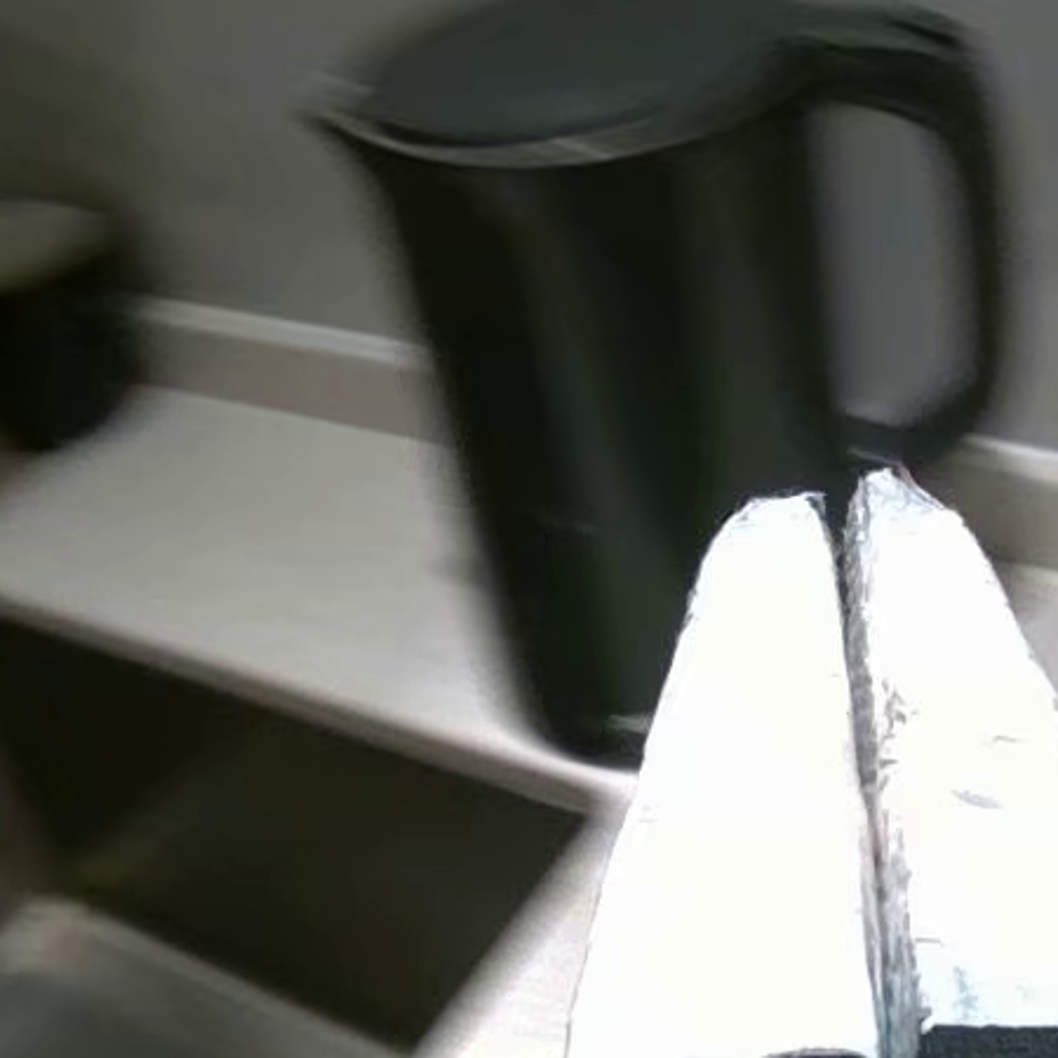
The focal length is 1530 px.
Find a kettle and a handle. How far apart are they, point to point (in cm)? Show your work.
Kettle: pixel (574, 128), depth: about 39.2 cm
Handle: pixel (889, 52), depth: about 42.1 cm
Gap in the image plane: about 9.0 cm
Depth gap = 42.1 - 39.2 = 2.9 cm
Straight-line distance = sqrt(gap in the image plane^2 + depth gap^2) = sqrt(9.0^2 + 2.9^2) = 9.5 cm
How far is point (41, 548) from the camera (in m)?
0.679
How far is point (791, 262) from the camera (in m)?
0.447
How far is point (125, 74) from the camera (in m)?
0.658
